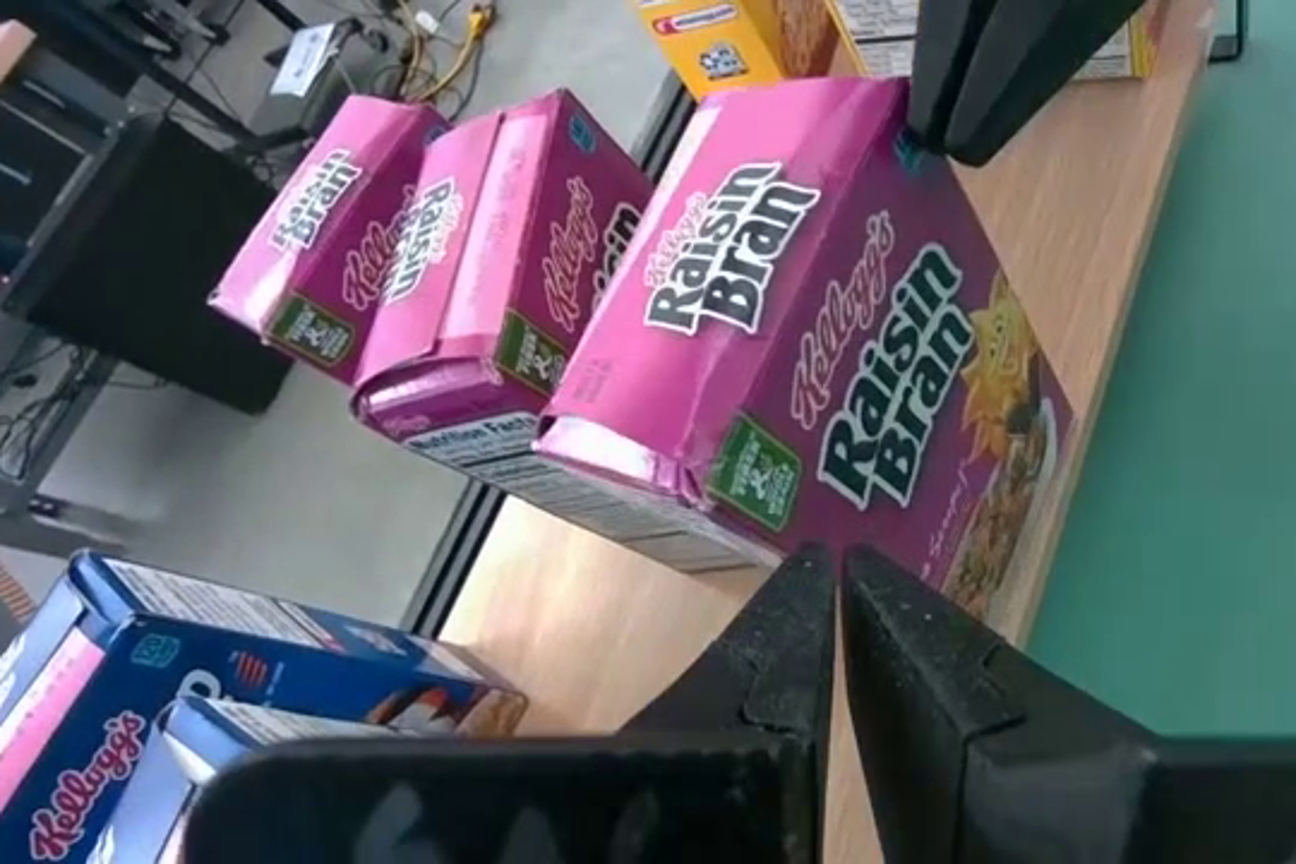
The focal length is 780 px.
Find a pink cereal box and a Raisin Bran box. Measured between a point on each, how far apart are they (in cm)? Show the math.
Pink cereal box: pixel (303, 279), depth ≈ 18.8 cm
Raisin Bran box: pixel (810, 394), depth ≈ 11.4 cm
Gap across the image ≈ 12.3 cm
Depth gap = 18.8 - 11.4 = 7.4 cm
Straight-line distance = √(gap across the image² + depth gap²) = √(12.3² + 7.4²) = 14.4 cm
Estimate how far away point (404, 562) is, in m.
1.684
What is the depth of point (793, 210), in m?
0.109
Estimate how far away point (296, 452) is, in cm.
208.4
